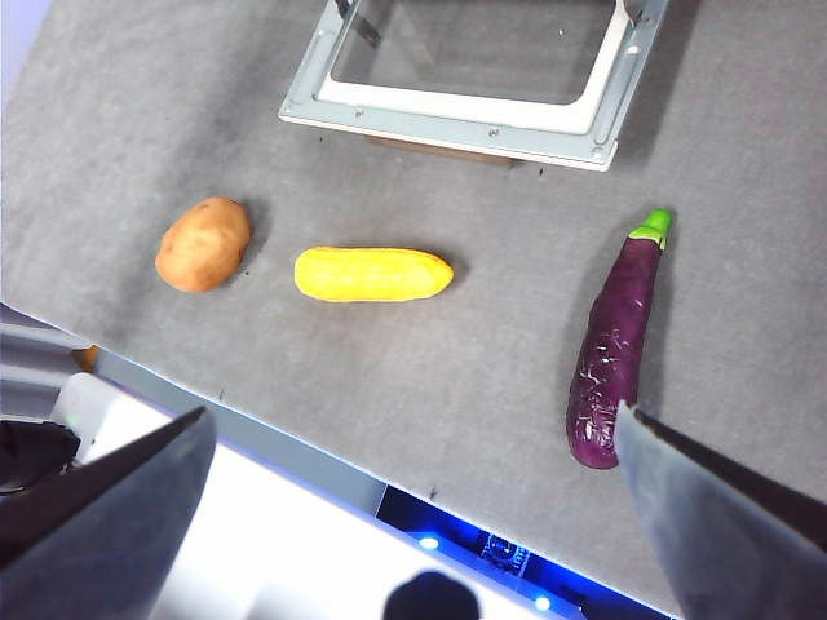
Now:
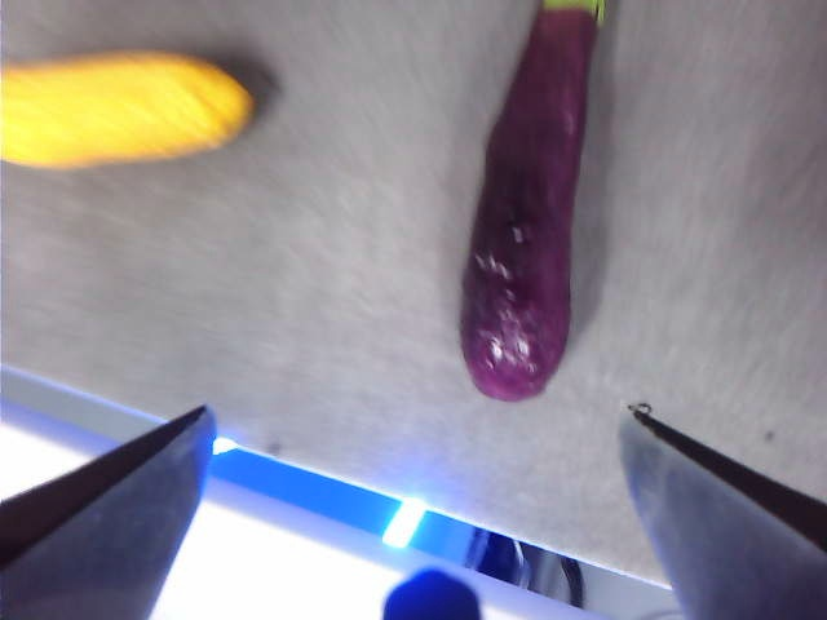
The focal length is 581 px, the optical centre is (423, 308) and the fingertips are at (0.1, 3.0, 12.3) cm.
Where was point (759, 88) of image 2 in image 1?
[760, 296]
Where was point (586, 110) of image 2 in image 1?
[651, 297]
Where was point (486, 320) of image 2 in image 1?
[583, 409]
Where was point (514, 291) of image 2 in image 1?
[602, 392]
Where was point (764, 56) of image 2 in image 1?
[762, 278]
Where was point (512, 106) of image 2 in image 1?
[606, 290]
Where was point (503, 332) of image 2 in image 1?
[593, 417]
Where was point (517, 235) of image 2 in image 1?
[605, 358]
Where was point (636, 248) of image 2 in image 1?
[683, 384]
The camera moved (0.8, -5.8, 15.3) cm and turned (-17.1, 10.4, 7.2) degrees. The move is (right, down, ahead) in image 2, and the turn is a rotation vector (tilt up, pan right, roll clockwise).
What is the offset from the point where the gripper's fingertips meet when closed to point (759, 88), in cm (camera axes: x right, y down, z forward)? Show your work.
In image 1: (760, 296)
Lens distortion: small
With the camera's turn undone = (760, 296) rotated by (17.1, -10.4, -7.2) degrees = (632, 89)
Parallax in x = 632 − 759 = -127 px
Pixels from centre = 632 − 423 = 209 px
Depth = (focal length × move right − pixels from centre × move ahead) / parallax = (581 × 0.8 − 209 × 15.3) / (-127) = (464.8 − 3197.7) / (-127) = -2732.9 / (-127) = 21.5 cm
Right of the camera = (x − centre x) × depth / focal length = (759 − 423) × 21.5 / 581 = 12.4 cm
Down from the camera = (y − centre y) × depth / focal length = (88 − 308) × 21.5 / 581 = -8.1 cm
From the fingertips = (right, down, depth) − fingertips = (12.4, -8.1, 21.5) − (0.1, 3.0, 12.3) = (12.3, -11.1, 9.2) cm
Would the fingertips close on that exact spot? no
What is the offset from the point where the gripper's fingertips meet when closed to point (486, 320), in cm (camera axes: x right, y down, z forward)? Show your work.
In image 1: (583, 409)
Lens distortion: small
With the camera's turn undone = (583, 409) rotated by (17.1, -10.4, -7.2) degrees = (473, 220)
Parallax in y = 220 − 320 = -100 px
Pixels from centre = 220 − 308 = -88 px
Depth = (focal length × move down − pixels from centre × move ahead) / parallax = (581 × (-5.8) − (-88) × 15.3) / (-100) = (-3369.8 − (-1346.4)) / (-100) = -2023.4 / (-100) = 20.2 cm
Right of the camera = (x − centre x) × depth / focal length = (486 − 423) × 20.2 / 581 = 2.2 cm
Down from the camera = (y − centre y) × depth / focal length = (320 − 308) × 20.2 / 581 = 0.4 cm
From the fingertips = (right, down, depth) − fingertips = (2.2, 0.4, 20.2) − (0.1, 3.0, 12.3) = (2.1, -2.6, 7.9) cm
Would the fingertips close on that exact spot? no
